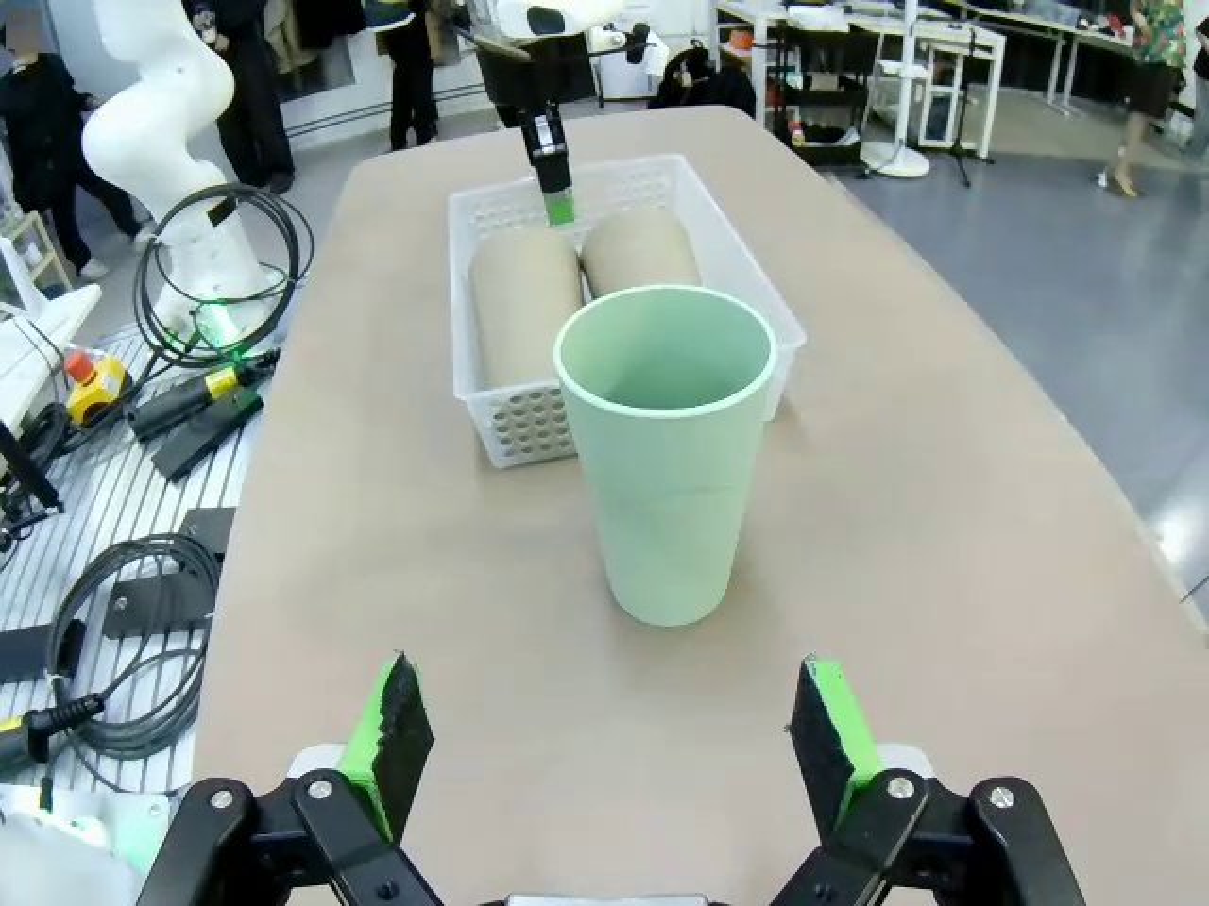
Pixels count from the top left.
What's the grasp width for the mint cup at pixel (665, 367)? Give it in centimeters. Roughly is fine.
7 centimeters
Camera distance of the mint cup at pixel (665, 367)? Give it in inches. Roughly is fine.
I'd estimate 12 inches.
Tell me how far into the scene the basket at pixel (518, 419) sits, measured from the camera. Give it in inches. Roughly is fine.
Maybe 16 inches.
